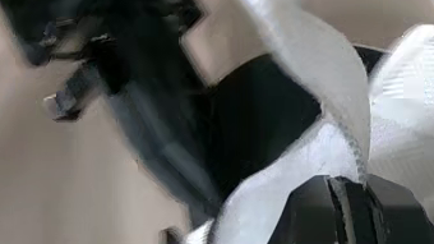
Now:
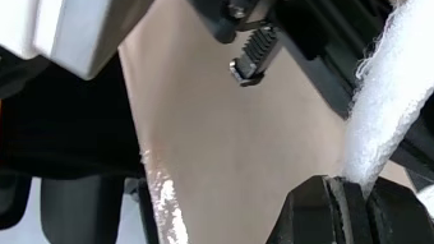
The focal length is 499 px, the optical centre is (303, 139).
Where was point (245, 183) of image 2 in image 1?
[58, 225]
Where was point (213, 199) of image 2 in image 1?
[21, 240]
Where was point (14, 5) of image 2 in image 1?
out of view
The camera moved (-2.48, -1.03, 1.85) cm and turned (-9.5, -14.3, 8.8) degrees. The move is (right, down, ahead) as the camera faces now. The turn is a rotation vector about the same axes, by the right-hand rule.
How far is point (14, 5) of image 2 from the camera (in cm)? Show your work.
Match in image 1: out of view, so can't triangulate
Estimated depth: about 10.5 cm
